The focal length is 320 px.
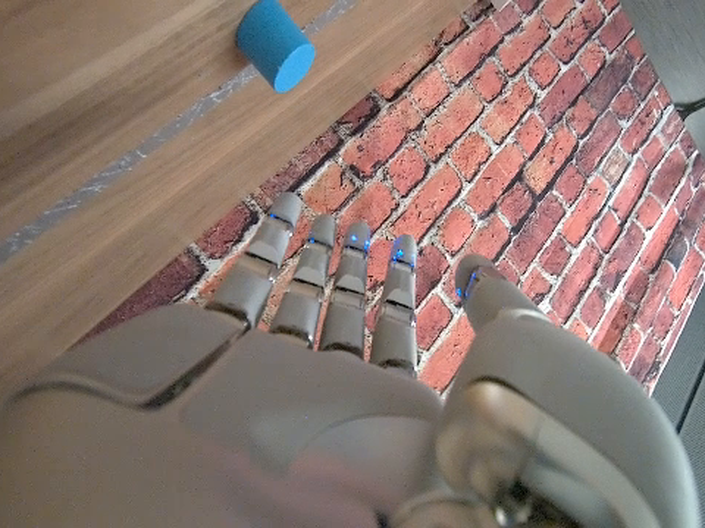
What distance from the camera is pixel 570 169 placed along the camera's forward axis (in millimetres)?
690

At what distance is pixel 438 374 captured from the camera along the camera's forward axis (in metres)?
0.549

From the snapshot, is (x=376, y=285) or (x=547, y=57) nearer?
(x=376, y=285)

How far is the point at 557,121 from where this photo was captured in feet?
2.298

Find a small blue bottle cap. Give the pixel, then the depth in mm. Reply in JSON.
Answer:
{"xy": [273, 43], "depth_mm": 215}

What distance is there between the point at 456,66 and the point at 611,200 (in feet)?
1.506

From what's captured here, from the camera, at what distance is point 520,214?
0.633m

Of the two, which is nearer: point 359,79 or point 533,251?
point 359,79

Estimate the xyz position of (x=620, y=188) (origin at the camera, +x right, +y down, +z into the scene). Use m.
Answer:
(0.634, -0.164, 0.731)

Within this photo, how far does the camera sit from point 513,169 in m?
0.644

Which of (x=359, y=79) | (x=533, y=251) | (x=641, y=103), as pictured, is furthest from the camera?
(x=641, y=103)

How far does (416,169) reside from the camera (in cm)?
58.3

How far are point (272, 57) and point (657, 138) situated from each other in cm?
105.2

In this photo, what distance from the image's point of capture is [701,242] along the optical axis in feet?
2.656

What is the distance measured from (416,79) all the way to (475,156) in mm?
173

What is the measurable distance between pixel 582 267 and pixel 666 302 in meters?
0.282

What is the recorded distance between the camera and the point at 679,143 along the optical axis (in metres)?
0.842

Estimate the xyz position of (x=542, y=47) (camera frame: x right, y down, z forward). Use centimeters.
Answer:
(43.4, -45.3, 72.1)
